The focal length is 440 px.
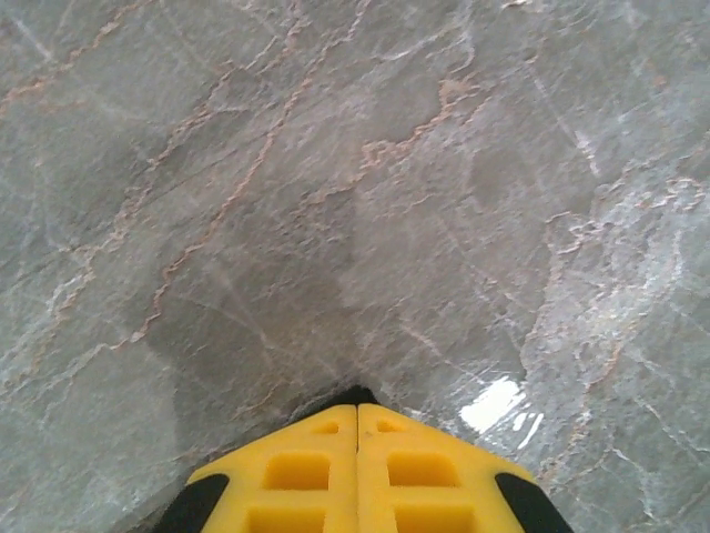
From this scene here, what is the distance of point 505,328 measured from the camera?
109 millimetres

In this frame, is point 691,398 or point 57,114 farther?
point 691,398

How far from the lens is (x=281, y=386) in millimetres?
101

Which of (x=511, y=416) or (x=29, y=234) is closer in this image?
(x=29, y=234)

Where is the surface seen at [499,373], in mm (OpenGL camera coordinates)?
(35, -28, -109)

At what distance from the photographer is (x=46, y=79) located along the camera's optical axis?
0.088 metres

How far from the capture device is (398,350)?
0.105m

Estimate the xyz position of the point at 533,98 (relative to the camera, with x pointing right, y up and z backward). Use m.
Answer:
(0.042, 0.040, -0.104)

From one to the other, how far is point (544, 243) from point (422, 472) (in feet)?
0.212

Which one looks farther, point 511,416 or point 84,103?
point 511,416

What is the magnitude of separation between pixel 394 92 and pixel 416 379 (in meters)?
0.068

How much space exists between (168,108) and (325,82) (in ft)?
0.113

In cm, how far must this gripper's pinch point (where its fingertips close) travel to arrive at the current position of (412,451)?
2.5

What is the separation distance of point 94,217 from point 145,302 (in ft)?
0.069

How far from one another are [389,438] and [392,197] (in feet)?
0.174

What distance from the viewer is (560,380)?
0.112 m

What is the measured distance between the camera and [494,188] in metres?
0.105

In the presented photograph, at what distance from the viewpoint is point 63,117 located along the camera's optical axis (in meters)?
0.089

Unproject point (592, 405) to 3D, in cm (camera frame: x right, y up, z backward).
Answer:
(6.2, -3.8, -11.4)

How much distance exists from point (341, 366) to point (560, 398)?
0.193 feet

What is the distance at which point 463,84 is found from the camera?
102 mm

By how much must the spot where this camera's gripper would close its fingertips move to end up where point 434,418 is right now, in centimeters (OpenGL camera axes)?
(1.8, -0.3, -1.4)

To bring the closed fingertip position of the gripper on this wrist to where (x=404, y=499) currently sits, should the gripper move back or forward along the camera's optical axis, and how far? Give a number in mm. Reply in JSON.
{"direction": "back", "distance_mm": 36}

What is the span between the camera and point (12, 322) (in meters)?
0.091

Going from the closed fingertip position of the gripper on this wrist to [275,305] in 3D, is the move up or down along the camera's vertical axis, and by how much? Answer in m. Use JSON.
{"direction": "up", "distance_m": 0.025}
